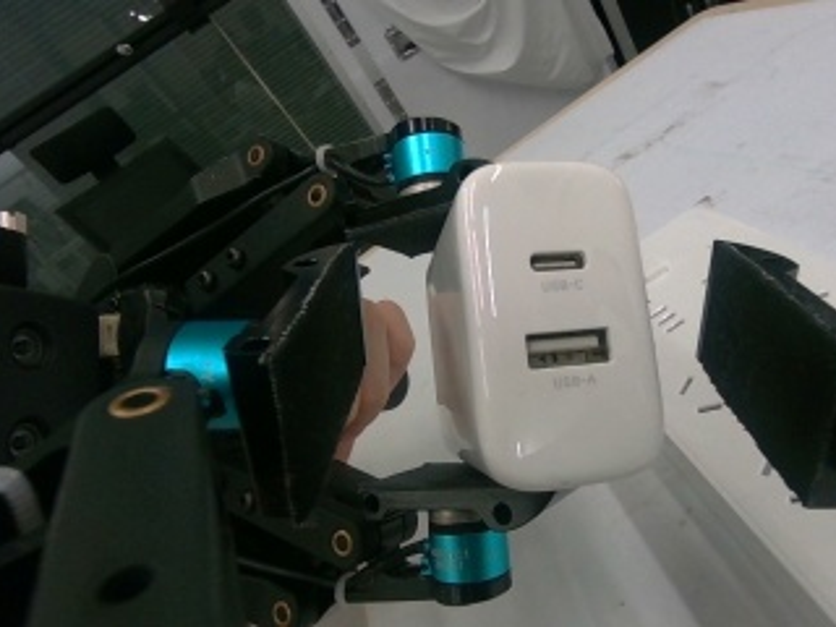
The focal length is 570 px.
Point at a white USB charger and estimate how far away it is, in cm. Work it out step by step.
Position in the image: (549, 325)
Endpoints: (520, 164), (561, 490)
Size in pixels = sqrt((561 - 520)^2 + (490 - 164)^2) = 329 px
Real size ≈ 4.6 cm
Distance from the camera = focal length * real size / size in pixels = 570 * 4.6 / 329 = 8.0 cm
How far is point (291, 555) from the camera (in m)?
0.116
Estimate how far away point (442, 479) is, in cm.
10.6
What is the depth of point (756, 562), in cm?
16.7
